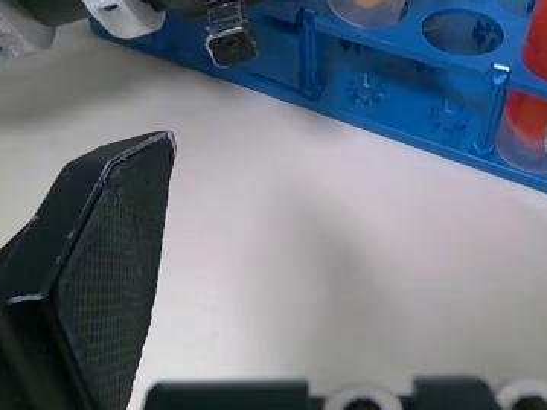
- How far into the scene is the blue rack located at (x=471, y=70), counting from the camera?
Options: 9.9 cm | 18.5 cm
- 18.5 cm
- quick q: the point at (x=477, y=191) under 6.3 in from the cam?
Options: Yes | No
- No
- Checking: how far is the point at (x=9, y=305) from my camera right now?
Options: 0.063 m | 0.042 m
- 0.063 m
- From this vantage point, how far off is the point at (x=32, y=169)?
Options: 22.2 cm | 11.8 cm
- 22.2 cm
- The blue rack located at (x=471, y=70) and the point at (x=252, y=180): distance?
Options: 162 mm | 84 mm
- 84 mm
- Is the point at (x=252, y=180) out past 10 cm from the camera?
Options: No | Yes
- Yes
